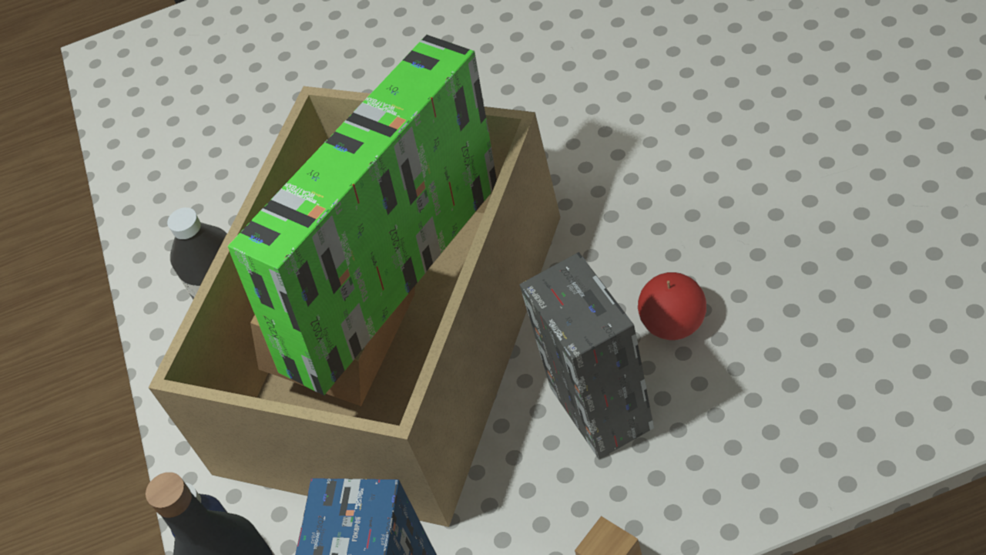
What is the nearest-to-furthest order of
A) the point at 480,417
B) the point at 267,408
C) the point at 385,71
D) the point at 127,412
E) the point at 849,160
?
1. the point at 267,408
2. the point at 480,417
3. the point at 849,160
4. the point at 385,71
5. the point at 127,412

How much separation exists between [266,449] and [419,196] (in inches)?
10.94

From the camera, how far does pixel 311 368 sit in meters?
1.251

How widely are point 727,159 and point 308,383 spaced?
54.7 centimetres

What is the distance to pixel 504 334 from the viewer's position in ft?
4.641

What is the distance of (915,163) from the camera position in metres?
1.490

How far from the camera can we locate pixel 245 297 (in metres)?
1.414

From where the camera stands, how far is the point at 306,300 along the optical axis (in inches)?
47.15

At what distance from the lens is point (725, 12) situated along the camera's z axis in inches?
65.88

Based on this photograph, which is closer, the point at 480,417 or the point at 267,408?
the point at 267,408

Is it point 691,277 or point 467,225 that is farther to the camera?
point 467,225

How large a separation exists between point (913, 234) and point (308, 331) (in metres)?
0.635

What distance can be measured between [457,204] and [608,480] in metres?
0.302

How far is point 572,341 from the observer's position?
122.0cm

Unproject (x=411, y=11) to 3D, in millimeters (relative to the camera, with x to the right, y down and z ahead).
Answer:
(-103, -335, 1778)

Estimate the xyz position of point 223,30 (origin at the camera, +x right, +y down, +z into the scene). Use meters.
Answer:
(-0.350, -0.320, 1.825)

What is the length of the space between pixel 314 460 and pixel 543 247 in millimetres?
351

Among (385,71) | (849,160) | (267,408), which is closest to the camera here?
(267,408)

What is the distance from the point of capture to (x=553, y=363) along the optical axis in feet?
4.310

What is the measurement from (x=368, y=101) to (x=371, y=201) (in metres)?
0.096

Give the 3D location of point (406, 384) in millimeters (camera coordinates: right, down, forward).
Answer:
(-89, 109, 1442)

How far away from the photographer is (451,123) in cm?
129.7
